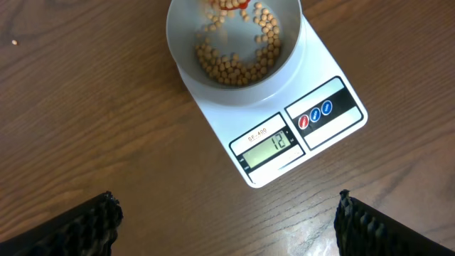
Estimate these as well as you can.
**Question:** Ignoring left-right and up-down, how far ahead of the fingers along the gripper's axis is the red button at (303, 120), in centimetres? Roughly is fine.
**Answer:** 16 cm

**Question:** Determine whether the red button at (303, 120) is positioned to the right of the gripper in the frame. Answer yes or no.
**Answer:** yes

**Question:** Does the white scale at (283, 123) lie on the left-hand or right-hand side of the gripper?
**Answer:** right

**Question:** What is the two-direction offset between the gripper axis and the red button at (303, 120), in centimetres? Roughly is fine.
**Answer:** right: 8 cm; down: 3 cm

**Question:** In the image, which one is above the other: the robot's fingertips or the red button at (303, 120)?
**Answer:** the red button at (303, 120)

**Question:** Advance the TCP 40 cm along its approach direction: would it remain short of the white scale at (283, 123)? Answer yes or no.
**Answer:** no

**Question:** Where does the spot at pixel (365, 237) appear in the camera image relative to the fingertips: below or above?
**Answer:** below

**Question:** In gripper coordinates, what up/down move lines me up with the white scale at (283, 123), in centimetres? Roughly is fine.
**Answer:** down: 3 cm

